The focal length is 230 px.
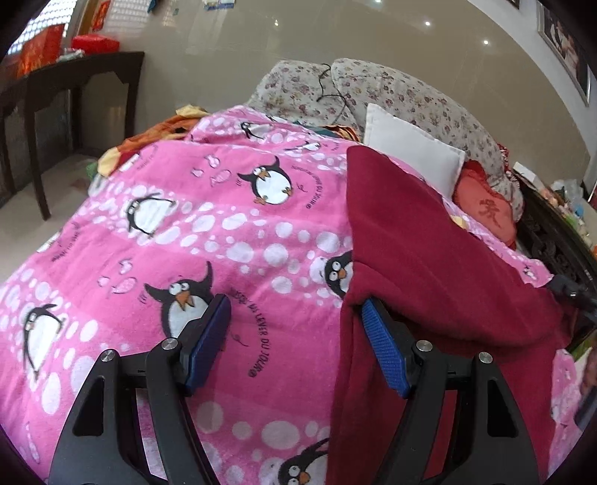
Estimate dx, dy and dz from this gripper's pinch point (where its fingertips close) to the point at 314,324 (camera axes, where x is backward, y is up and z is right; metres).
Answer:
(-0.003, -0.014, 0.012)

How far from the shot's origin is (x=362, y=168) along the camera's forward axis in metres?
0.20

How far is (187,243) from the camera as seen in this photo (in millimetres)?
149

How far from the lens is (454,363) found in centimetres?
6.6

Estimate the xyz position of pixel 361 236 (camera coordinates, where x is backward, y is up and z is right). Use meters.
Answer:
(-0.156, 0.006, 0.046)

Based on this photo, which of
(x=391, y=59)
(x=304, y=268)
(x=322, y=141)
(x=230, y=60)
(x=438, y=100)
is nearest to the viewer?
(x=304, y=268)

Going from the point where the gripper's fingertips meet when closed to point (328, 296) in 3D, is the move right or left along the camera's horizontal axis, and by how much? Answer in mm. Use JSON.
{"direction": "right", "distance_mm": 23}

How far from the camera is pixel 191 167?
20.4 centimetres

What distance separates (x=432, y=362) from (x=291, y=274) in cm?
10.9

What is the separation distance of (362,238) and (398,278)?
0.122 feet

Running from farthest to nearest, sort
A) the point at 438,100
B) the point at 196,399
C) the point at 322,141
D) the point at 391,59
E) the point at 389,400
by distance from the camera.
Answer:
the point at 391,59 > the point at 438,100 > the point at 322,141 > the point at 389,400 > the point at 196,399

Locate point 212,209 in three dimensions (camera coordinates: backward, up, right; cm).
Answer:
(-18.4, 2.9, -7.1)

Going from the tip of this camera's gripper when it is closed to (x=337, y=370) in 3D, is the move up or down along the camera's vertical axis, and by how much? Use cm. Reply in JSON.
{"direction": "down", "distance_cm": 3.6}

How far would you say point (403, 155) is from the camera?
2.028ft

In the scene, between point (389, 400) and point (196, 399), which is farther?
point (389, 400)

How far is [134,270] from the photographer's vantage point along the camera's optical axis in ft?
0.38

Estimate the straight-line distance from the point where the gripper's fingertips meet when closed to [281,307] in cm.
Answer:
1.0

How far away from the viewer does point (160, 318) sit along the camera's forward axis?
0.315 feet

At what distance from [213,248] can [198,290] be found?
3.9 centimetres

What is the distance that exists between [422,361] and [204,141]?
366 millimetres

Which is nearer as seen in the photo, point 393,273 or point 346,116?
point 393,273

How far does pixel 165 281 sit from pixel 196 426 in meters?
0.08

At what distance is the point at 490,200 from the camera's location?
658mm

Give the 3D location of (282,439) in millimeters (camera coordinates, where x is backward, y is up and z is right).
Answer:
(-81, -95, -7)

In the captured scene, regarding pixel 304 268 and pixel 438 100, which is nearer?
pixel 304 268

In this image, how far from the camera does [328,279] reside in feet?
0.54

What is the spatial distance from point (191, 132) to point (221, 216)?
238mm
